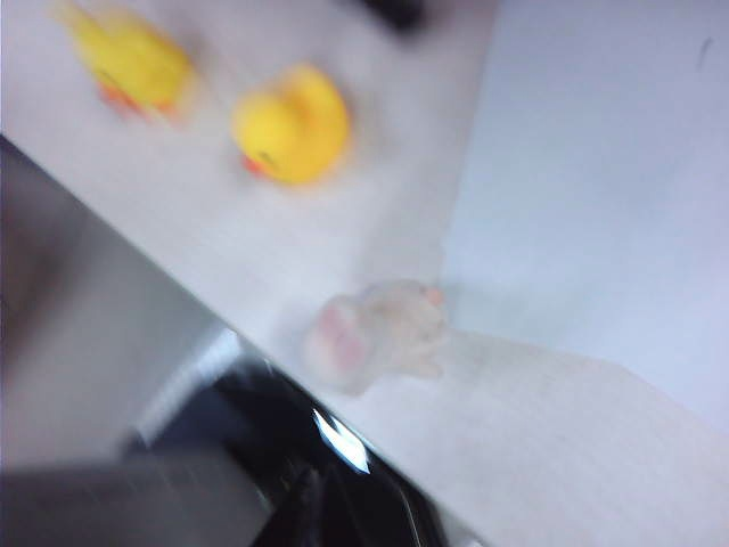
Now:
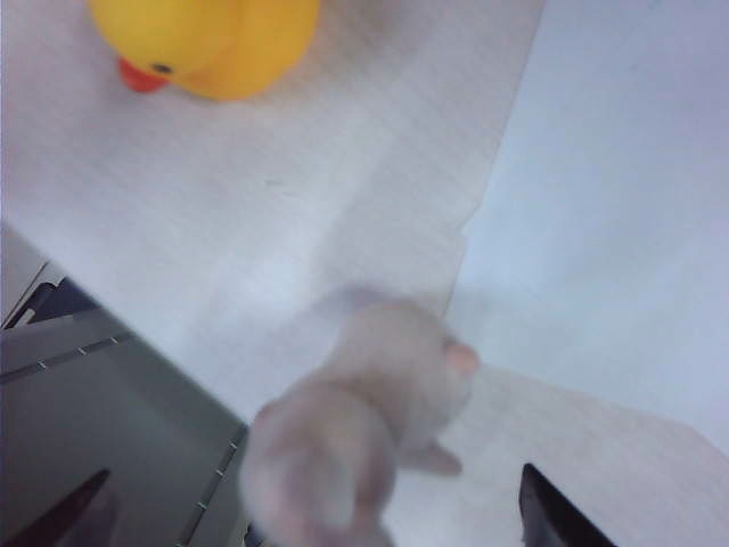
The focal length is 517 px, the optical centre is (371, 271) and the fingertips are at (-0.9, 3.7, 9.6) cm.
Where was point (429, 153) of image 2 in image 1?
[417, 204]
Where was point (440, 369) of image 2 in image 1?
[419, 301]
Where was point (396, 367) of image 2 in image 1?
[392, 299]
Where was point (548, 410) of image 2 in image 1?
[511, 357]
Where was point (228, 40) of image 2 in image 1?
[296, 139]
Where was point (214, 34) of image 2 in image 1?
[291, 136]
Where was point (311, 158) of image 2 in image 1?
[347, 214]
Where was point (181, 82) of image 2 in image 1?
[272, 169]
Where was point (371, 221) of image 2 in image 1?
[383, 246]
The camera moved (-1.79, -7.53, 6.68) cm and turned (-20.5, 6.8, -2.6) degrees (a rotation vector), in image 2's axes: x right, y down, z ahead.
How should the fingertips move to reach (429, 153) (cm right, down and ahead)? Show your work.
Same point in image 1: (417, 204)
Lens distortion: small
Without the rotation = (417, 204) rotated by (20.5, -6.8, 2.6) degrees = (365, -1)
Parallax in y = -1 − 153 = -154 px
Pixels from centre = -1 − 271 = -272 px
Depth = (focal length × move down − pixels from centre × move ahead) / parallax = (517 × (-7.53) − (-272) × 6.68) / (-154) = (-3893.01 − (-1816.96)) / (-154) = -2076.05 / (-154) = 13.5 cm
Right of the camera = (x − centre x) × depth / focal length = (429 − 371) × 13.5 / 517 = 1.5 cm
Down from the camera = (y − centre y) × depth / focal length = (153 − 271) × 13.5 / 517 = -3.1 cm
From the fingertips = (right, down, depth) − fingertips = (1.5, -3.1, 13.5) − (-0.9, 3.7, 9.6) = (2.4, -6.8, 3.9) cm
If I closed now, would that point be between the fingertips? no
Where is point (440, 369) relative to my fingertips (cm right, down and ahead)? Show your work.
Same point in image 1: (419, 301)
Lens distortion: small
Without the rotation = (419, 301) rotated by (20.5, -6.8, 2.6) degrees = (361, 112)
Parallax in y = 112 − 369 = -257 px
Pixels from centre = 112 − 271 = -159 px
Depth = (focal length × move down − pixels from centre × move ahead) / parallax = (517 × (-7.53) − (-159) × 6.68) / (-257) = (-3893.01 − (-1062.12)) / (-257) = -2830.89 / (-257) = 11.0 cm
Right of the camera = (x − centre x) × depth / focal length = (440 − 371) × 11.0 / 517 = 1.5 cm
Down from the camera = (y − centre y) × depth / focal length = (369 − 271) × 11.0 / 517 = 2.1 cm
From the fingertips = (right, down, depth) − fingertips = (1.5, 2.1, 11.0) − (-0.9, 3.7, 9.6) = (2.4, -1.6, 1.4) cm
If I closed now, would that point be between the fingertips? no
